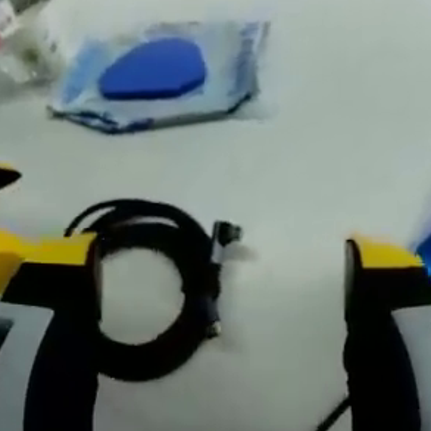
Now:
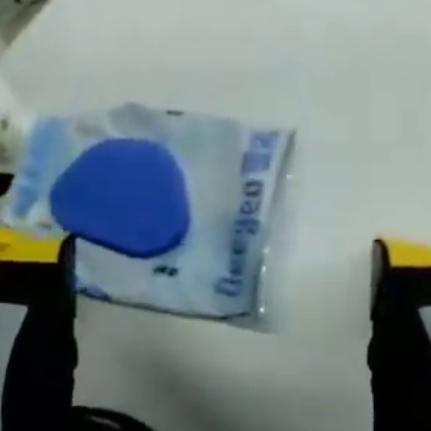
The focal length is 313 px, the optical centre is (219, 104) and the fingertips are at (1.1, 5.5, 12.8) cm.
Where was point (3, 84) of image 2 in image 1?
[55, 19]
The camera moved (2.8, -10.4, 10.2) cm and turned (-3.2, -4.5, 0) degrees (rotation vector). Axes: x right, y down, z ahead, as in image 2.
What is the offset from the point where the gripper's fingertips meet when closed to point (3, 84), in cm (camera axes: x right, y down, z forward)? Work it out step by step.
Same point in image 1: (55, 19)
Lens distortion: too large to triangulate
Estimated depth: about 24.0 cm
Right of the camera: about -20.1 cm
Down from the camera: about -1.8 cm
Offset = (right, down, depth) - fingertips = (-20.1, -1.8, 24.0) - (1.1, 5.5, 12.8) = (-21.2, -7.3, 11.2) cm
Would closing now pinch that exact spot? no
